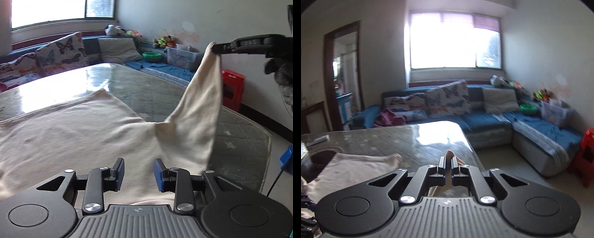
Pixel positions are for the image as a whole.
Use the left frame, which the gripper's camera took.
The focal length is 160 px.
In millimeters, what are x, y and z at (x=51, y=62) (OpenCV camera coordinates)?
(-1057, -645, 1454)

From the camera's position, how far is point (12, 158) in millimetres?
173

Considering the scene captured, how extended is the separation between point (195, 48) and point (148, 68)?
0.789 m

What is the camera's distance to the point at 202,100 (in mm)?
243

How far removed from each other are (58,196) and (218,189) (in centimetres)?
8.0

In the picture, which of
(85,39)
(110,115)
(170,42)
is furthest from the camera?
(170,42)

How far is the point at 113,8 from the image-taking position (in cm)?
261.9

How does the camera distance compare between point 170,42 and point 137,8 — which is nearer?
point 170,42

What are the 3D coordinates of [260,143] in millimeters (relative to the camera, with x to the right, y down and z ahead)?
(246, 50, 272)

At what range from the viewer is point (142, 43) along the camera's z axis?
7.790 feet

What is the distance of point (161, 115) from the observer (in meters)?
0.331

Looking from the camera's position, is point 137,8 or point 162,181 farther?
point 137,8

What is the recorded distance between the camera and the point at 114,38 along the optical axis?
203.3 centimetres

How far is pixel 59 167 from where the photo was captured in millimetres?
181

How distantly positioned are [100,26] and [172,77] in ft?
6.460

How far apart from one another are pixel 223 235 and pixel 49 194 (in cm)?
7.9

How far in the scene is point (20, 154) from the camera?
18.4 cm
